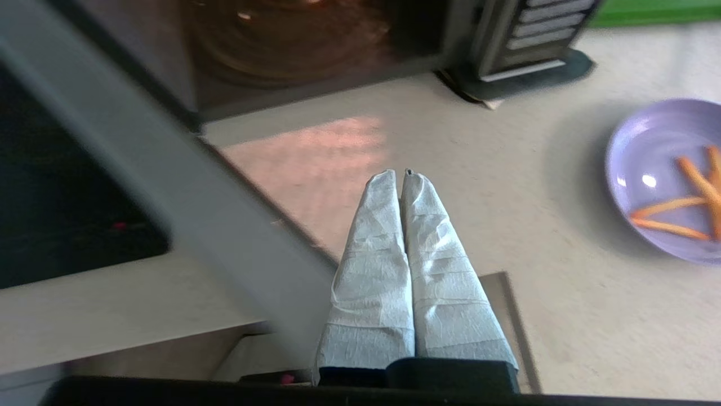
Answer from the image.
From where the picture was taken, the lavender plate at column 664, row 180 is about 41.4 centimeters away.
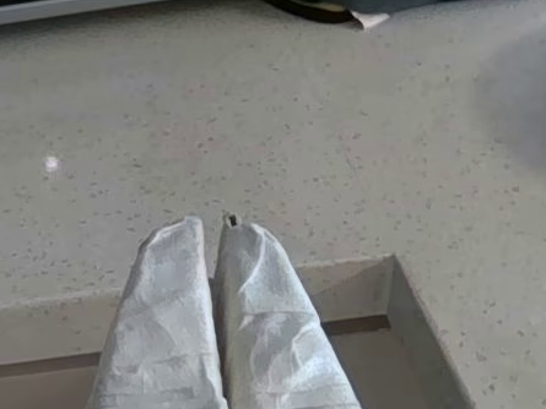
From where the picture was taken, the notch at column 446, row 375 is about 31.1 centimeters away.
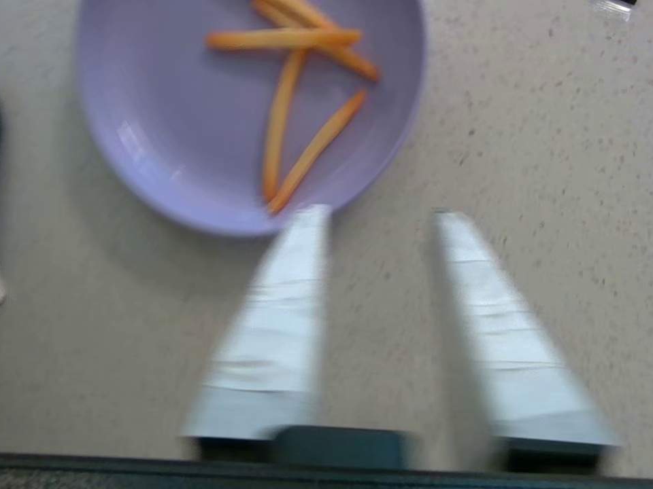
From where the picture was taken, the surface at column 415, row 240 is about 26.7 centimeters away.
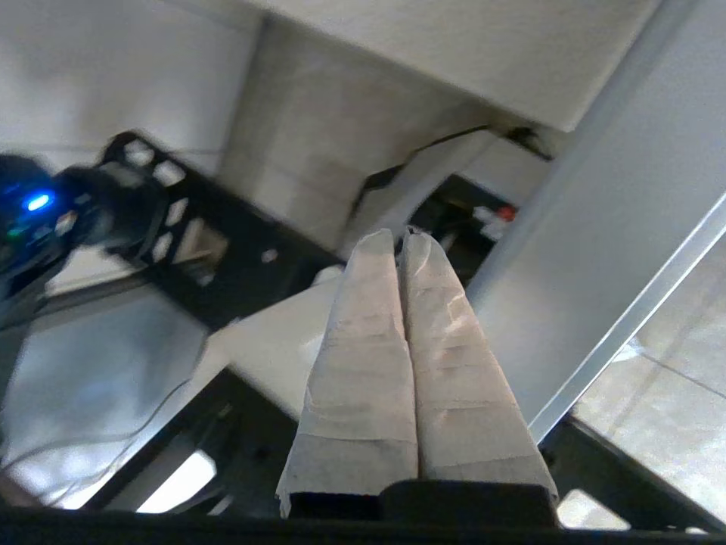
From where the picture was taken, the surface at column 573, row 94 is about 33.8 centimeters away.
